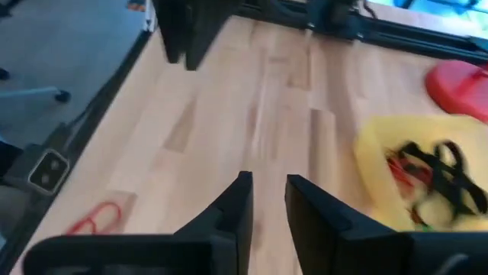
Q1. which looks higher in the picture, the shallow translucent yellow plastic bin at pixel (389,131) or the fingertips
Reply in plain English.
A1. The shallow translucent yellow plastic bin at pixel (389,131) is higher in the picture.

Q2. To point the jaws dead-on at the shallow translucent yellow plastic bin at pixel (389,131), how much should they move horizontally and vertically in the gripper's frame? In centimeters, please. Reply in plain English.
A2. Go 19.6 cm to the right and 6.2 cm down.

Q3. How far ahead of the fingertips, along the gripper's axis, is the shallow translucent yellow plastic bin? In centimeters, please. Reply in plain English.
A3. Still 25.1 cm.

